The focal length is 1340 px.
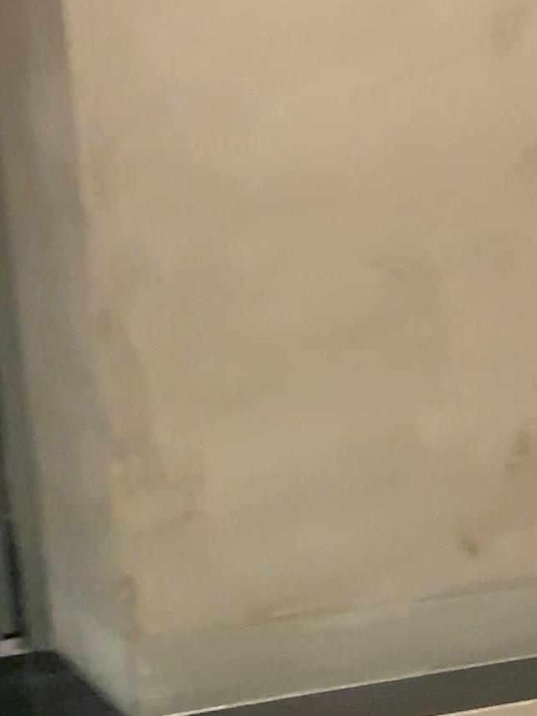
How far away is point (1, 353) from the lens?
11.7 ft

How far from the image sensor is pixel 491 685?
3483 millimetres

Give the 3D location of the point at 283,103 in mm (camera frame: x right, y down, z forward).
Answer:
(36, -602, 3245)

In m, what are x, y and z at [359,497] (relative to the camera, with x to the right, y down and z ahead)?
(0.24, 0.36, 3.47)

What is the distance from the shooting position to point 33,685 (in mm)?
3657

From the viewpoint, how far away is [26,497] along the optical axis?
3718 millimetres

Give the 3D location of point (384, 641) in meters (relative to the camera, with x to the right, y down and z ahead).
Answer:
(0.31, 0.76, 3.57)

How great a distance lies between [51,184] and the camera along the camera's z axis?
10.8ft

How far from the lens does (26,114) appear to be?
327 cm

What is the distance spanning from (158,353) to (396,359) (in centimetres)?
62

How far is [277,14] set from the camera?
321 centimetres

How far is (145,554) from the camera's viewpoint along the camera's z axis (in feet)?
10.9

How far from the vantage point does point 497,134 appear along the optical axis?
3408 millimetres
